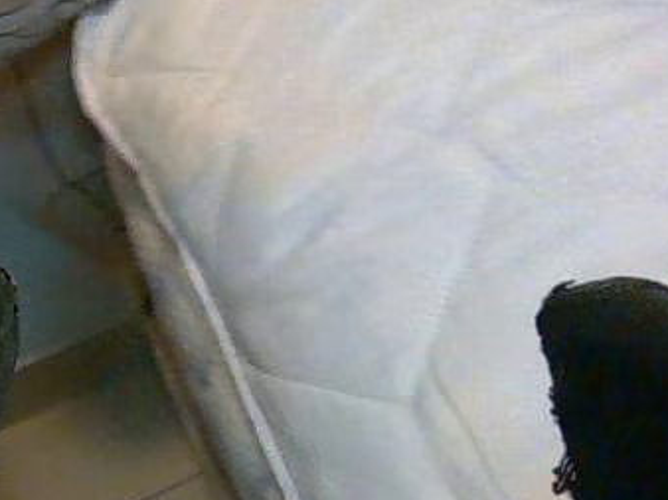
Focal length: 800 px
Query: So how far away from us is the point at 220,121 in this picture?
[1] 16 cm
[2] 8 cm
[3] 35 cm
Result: 3
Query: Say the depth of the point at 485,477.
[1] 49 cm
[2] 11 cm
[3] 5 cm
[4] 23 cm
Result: 4
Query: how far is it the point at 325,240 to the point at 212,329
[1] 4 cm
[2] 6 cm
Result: 2
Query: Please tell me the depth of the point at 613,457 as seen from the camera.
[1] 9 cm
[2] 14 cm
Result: 1
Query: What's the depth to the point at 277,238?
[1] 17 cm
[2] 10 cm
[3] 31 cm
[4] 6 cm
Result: 3
